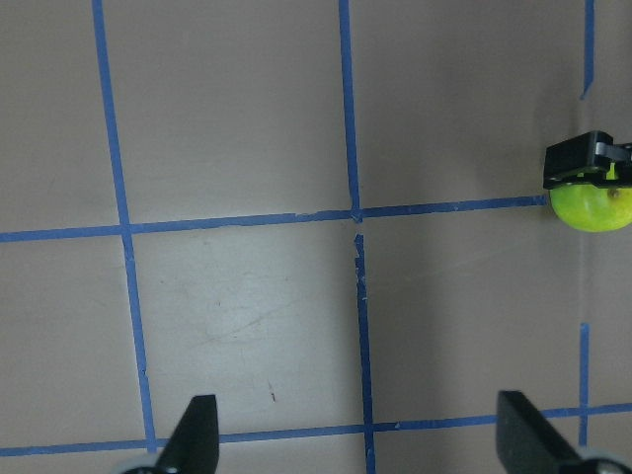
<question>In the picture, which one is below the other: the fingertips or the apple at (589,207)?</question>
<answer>The fingertips appear below the apple at (589,207) in the picture.</answer>
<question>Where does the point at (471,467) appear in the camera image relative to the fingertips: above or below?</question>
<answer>In the camera image, the point at (471,467) is below the fingertips.</answer>
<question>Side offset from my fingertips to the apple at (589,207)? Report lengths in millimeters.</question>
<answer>Just about 232 millimeters right.</answer>
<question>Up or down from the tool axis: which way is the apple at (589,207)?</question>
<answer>You'd move up.</answer>
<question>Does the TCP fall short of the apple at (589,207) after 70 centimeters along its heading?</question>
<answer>No.</answer>
